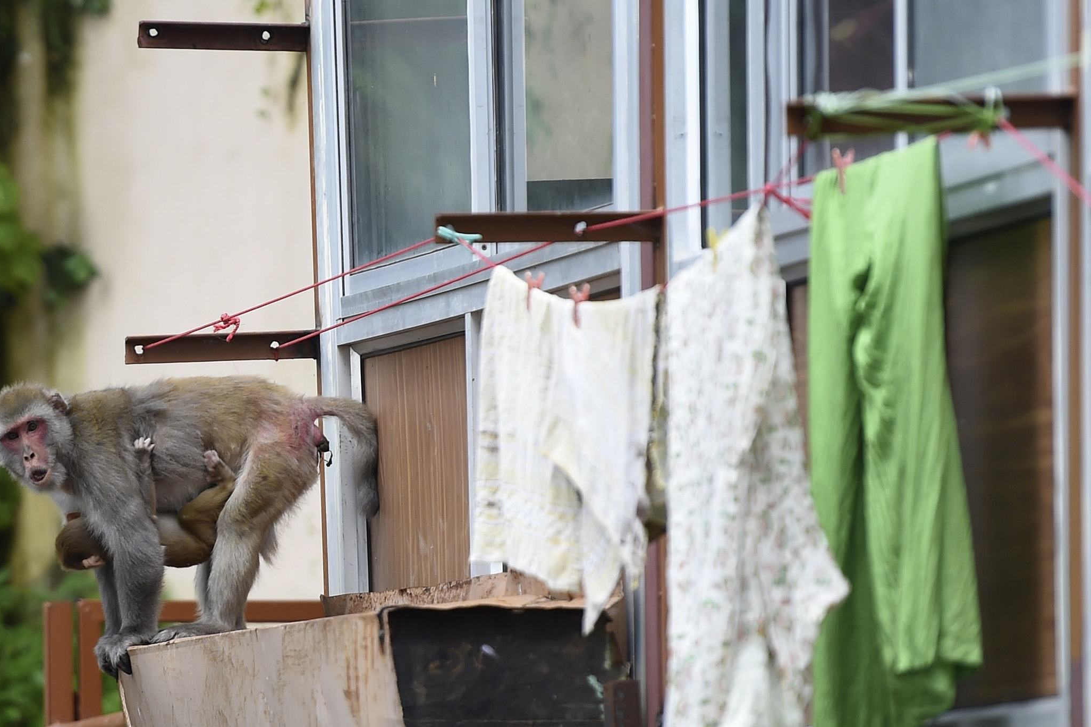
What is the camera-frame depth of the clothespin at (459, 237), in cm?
959.4
